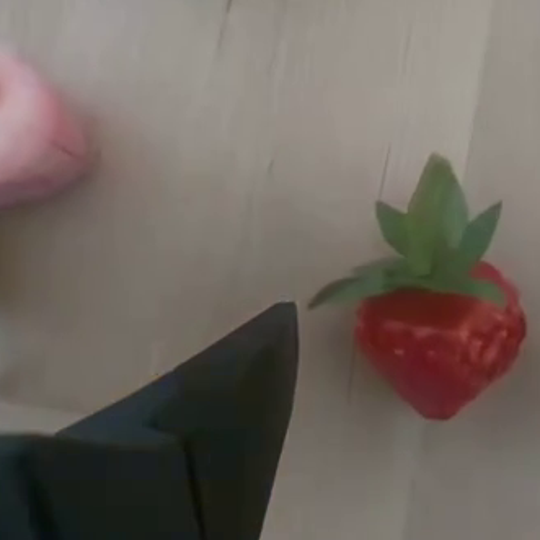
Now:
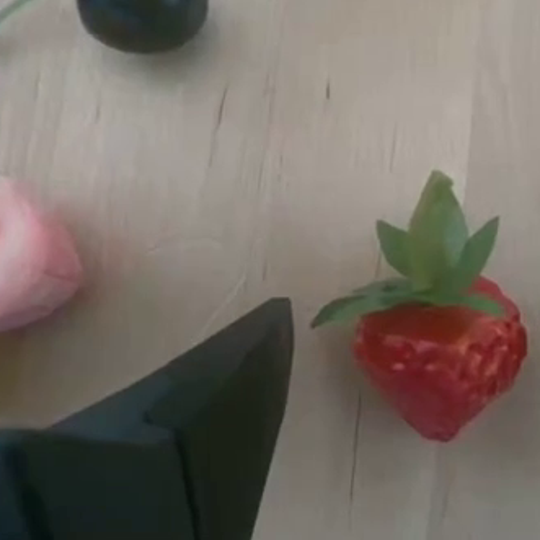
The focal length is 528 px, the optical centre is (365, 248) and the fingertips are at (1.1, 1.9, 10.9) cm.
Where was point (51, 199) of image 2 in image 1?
[55, 79]
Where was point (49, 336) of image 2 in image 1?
[53, 217]
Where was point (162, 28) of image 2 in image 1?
out of view
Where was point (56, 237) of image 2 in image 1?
[63, 109]
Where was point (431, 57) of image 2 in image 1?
out of view
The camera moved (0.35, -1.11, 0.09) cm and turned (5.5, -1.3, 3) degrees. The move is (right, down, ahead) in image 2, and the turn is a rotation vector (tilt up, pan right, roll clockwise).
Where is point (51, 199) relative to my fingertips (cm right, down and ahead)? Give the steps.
In image 1: (55, 79)
Lens distortion: small
Corrected for the turn = (55, 79) rotated by (-5.5, 1.3, -3) degrees = (71, 150)
Parallax in y = 150 - 199 = -49 px
Pixels from centre = 150 - 248 = -98 px
Depth = (focal length * move down - pixels from centre * move ahead) / parallax = (528 * (-1.11) - (-98) * 0.09) / (-49) = (-586.08 - (-8.82)) / (-49) = -577.26 / (-49) = 11.8 cm
Right of the camera = (x - centre x) * depth / focal length = (51 - 365) * 11.8 / 528 = -7.0 cm
Down from the camera = (y - centre y) * depth / focal length = (199 - 248) * 11.8 / 528 = -1.1 cm
From the fingertips = (right, down, depth) - fingertips = (-7.0, -1.1, 11.8) - (1.1, 1.9, 10.9) = (-8.1, -3.0, 0.9) cm
Would the fingertips close on that exact spot? no
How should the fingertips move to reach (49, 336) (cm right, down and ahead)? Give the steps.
In image 1: (53, 217)
Lens distortion: small
Corrected for the turn = (53, 217) rotated by (-5.5, 1.3, -3) degrees = (69, 284)
Parallax in y = 284 - 336 = -52 px
Pixels from centre = 284 - 248 = 36 px
Depth = (focal length * move down - pixels from centre * move ahead) / parallax = (528 * (-1.11) - 36 * 0.09) / (-52) = (-586.08 - 3.24) / (-52) = -589.32 / (-52) = 11.3 cm
Right of the camera = (x - centre x) * depth / focal length = (49 - 365) * 11.3 / 528 = -6.8 cm
Down from the camera = (y - centre y) * depth / focal length = (336 - 248) * 11.3 / 528 = 1.9 cm
From the fingertips = (right, down, depth) - fingertips = (-6.8, 1.9, 11.3) - (1.1, 1.9, 10.9) = (-7.9, 0.0, 0.4) cm
Would the fingertips close on that exact spot? no
